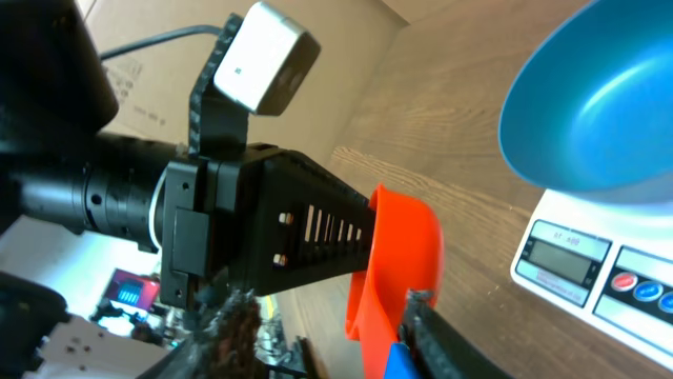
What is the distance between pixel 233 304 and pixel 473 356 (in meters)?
0.055

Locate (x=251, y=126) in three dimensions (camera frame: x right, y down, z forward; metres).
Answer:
(-0.219, -0.164, 0.919)

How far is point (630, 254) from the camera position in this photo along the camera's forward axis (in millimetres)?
241

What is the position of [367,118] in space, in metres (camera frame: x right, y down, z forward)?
(0.087, -0.176, 0.871)

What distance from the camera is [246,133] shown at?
0.178 metres

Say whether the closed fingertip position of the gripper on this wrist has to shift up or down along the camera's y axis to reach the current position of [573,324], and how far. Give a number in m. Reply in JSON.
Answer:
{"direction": "down", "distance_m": 0.075}

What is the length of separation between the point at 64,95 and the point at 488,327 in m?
0.371

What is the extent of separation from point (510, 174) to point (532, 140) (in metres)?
0.109

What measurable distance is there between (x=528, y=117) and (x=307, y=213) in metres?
0.241

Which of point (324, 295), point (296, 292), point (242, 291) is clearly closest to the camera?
point (242, 291)

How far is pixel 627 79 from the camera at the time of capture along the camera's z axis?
273 millimetres

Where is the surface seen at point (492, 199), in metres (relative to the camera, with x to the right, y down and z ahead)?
(0.187, 0.014, 0.401)

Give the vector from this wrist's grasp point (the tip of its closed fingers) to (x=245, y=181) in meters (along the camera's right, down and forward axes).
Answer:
(-0.035, -0.037, 0.043)

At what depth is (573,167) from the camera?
0.280 metres

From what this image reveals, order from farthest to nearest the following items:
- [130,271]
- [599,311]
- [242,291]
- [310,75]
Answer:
[130,271]
[310,75]
[599,311]
[242,291]

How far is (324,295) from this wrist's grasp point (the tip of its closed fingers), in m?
0.578

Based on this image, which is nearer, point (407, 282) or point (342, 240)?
point (407, 282)

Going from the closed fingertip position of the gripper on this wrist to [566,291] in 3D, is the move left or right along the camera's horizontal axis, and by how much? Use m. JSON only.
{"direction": "right", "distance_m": 0.186}

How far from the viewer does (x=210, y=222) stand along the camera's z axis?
13.4 cm

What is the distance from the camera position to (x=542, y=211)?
1.029 feet

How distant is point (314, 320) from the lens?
2.086ft

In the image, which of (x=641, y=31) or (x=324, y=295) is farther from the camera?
(x=324, y=295)

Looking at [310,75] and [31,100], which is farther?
[310,75]

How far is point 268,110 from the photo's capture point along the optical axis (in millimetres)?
154

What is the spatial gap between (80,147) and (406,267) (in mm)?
159

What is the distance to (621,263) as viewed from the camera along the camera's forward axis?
0.244 meters

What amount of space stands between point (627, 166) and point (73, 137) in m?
0.353
